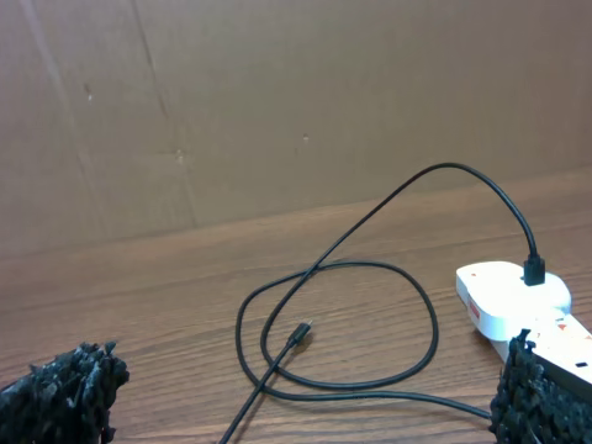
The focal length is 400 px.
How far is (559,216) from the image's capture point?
48.1cm

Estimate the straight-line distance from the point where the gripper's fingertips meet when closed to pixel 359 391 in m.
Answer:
0.238

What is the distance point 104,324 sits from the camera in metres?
0.449

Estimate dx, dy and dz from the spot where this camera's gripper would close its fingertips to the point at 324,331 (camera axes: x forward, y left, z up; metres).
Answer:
(0.280, -0.024, -0.068)

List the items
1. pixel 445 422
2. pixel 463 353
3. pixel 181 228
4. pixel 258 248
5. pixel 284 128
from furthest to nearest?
pixel 181 228, pixel 284 128, pixel 258 248, pixel 463 353, pixel 445 422

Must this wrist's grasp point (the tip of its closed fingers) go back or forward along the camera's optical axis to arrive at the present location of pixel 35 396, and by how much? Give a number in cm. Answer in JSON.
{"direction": "back", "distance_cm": 2.4}

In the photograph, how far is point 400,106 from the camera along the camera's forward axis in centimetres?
57.0

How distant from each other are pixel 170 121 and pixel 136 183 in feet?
0.372

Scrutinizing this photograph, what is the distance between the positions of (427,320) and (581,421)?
0.311 m

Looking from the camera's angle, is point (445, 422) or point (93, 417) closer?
point (93, 417)

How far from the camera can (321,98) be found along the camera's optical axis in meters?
0.567

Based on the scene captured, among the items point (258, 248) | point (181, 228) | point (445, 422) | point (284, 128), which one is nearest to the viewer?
point (445, 422)

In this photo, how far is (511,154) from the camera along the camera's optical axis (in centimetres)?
59.6

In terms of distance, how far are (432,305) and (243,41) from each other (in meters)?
0.413

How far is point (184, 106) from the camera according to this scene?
57.4 centimetres

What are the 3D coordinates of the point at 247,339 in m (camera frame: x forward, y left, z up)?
(0.384, 0.046, -0.112)

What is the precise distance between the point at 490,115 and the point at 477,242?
0.733ft

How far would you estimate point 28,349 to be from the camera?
17.01 inches

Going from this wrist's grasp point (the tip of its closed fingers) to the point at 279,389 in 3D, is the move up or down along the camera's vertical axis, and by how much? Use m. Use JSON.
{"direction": "down", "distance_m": 0.101}

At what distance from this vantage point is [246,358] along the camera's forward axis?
362 millimetres

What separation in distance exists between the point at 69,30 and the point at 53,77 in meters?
0.069

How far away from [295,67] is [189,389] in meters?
0.422

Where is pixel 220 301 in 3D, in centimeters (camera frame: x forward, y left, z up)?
(45.0, 8.4, -8.9)

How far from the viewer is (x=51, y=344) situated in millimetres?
434

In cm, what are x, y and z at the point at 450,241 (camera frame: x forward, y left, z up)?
(47.5, -18.7, -2.3)

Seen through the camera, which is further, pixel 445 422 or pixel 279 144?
pixel 279 144
